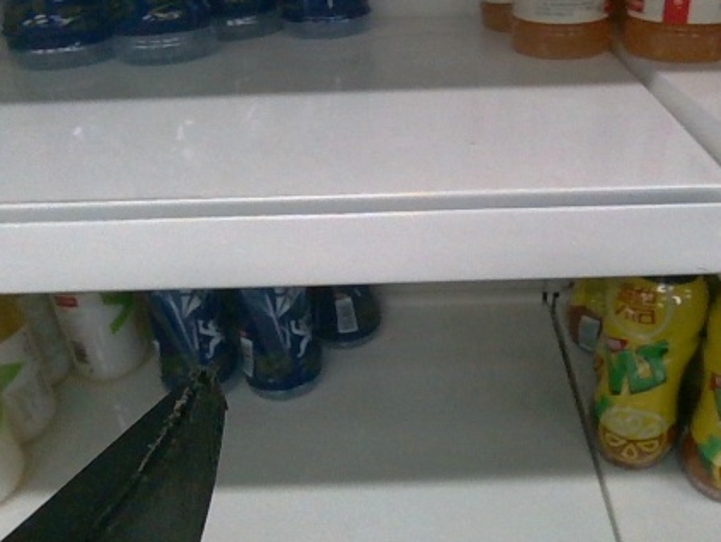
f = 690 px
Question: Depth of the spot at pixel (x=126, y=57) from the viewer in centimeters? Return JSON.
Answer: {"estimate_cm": 47.0}

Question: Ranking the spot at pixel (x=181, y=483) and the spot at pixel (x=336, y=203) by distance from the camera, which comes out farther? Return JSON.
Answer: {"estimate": "spot at pixel (x=336, y=203)"}

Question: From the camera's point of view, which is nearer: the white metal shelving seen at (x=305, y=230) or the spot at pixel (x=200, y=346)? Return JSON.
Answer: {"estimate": "white metal shelving seen at (x=305, y=230)"}

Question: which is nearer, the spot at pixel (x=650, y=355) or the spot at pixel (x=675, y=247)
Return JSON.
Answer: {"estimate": "spot at pixel (x=675, y=247)"}

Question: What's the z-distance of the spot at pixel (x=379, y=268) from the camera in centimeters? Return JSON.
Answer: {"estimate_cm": 27.4}

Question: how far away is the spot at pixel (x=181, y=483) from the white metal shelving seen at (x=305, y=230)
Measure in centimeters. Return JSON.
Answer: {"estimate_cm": 18.8}

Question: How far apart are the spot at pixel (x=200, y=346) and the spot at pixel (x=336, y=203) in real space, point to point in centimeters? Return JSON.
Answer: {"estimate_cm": 35.9}

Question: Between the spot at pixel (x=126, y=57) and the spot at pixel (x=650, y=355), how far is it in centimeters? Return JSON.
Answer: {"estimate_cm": 40.3}

